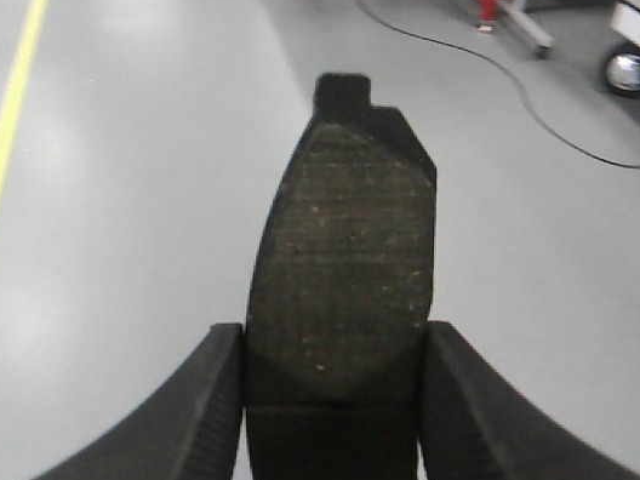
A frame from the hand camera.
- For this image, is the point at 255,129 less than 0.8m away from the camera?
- no
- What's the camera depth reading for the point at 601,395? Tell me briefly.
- About 1.26m from the camera.
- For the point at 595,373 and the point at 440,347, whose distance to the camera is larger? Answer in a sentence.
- That would be the point at 595,373.
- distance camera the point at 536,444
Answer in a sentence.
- It's about 0.08m away.
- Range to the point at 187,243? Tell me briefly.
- Around 1.59m.
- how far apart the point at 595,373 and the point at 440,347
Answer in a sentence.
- That's roughly 1.35m.
